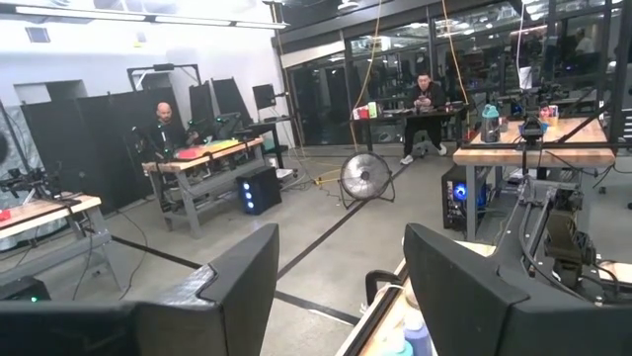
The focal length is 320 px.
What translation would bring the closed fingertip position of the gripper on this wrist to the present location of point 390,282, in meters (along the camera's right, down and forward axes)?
(0.186, 0.254, 0.754)

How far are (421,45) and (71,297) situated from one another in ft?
17.096

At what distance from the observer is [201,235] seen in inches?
142.03

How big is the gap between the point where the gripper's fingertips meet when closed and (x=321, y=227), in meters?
3.248

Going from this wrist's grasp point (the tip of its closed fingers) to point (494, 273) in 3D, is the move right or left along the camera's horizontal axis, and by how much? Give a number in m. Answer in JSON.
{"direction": "right", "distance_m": 0.029}

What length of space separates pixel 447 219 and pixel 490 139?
91.5 cm

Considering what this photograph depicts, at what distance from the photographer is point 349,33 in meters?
5.231

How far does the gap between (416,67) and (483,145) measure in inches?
126.62

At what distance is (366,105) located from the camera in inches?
189.68

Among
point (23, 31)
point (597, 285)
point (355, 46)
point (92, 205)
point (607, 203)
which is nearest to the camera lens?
point (597, 285)

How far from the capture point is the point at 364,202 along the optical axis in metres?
3.778

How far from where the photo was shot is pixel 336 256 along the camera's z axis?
274.4cm

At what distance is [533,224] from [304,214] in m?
3.314

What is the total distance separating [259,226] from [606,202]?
334.7 centimetres

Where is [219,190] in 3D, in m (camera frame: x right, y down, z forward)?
(-1.278, 0.120, 4.160)

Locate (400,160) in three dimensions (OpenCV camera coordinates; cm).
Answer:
(128.2, -31.7, 498.0)

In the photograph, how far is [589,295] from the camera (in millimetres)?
703

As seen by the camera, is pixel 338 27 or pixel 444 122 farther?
pixel 338 27

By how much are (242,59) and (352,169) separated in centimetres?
313.0

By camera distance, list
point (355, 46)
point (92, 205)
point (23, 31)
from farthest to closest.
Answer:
point (355, 46), point (23, 31), point (92, 205)

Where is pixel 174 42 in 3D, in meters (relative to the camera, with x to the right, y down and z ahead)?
(-2.206, -2.132, 4.871)

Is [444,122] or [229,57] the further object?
[229,57]

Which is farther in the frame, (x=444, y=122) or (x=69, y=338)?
(x=444, y=122)

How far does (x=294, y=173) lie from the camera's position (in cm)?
488.5

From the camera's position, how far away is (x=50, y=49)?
398.2 cm

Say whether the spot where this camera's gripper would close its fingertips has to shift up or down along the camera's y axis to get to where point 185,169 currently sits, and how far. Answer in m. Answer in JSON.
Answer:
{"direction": "up", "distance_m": 0.139}

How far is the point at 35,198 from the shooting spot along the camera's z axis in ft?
8.818
